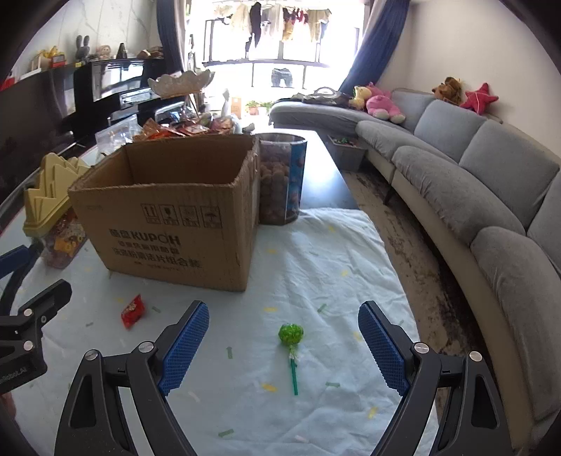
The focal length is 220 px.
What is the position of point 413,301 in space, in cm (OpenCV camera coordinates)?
(51.4, 23.5, 72.3)

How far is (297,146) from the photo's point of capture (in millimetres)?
290

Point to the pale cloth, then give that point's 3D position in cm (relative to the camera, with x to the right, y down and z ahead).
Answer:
(315, 252), at (4.9, 1.6, 32.6)

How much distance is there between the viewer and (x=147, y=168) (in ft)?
0.95

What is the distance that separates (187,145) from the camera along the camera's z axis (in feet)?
0.88

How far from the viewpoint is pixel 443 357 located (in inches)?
2.31

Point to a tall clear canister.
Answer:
(280, 178)

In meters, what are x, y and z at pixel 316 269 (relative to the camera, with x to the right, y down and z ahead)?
(0.046, 0.038, 0.299)

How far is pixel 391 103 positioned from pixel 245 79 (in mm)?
2694

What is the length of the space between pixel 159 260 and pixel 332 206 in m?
0.34

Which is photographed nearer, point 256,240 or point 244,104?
point 256,240

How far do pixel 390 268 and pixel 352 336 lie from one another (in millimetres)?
139

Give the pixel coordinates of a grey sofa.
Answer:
(474, 183)

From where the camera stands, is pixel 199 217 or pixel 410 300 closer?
pixel 199 217

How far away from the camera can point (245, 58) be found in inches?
110.64

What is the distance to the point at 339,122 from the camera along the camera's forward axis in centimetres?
156.7

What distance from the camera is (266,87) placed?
3162 millimetres

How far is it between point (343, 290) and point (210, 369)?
190 millimetres

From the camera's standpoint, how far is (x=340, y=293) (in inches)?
10.66

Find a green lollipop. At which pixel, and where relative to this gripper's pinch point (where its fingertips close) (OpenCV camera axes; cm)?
[291, 335], offset (0.7, 5.7, 7.4)

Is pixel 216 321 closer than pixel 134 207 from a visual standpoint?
No
